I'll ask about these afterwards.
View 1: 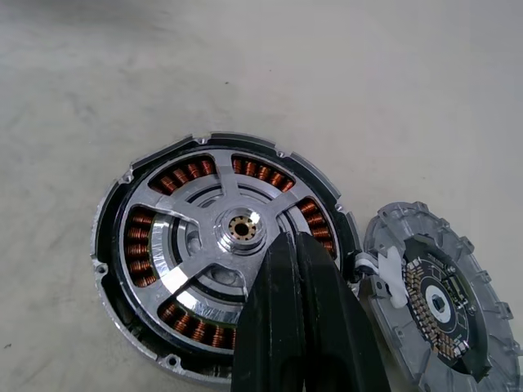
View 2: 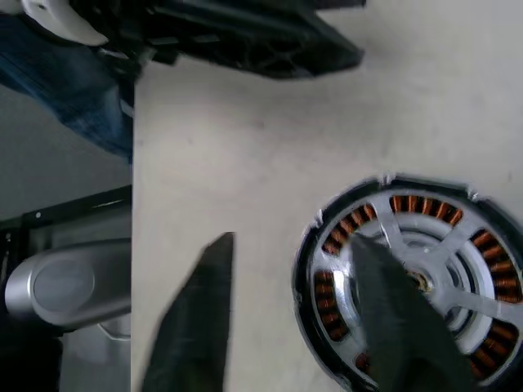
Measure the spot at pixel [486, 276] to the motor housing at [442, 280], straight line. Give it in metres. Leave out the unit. 0.015
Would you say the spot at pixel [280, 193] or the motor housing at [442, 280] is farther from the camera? spot at pixel [280, 193]
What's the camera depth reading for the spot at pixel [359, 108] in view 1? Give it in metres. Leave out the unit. 0.206
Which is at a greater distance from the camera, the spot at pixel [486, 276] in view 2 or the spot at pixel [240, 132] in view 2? spot at pixel [240, 132] in view 2
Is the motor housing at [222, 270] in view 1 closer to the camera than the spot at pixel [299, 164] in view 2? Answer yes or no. yes
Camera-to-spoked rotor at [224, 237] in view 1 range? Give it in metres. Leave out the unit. 0.097
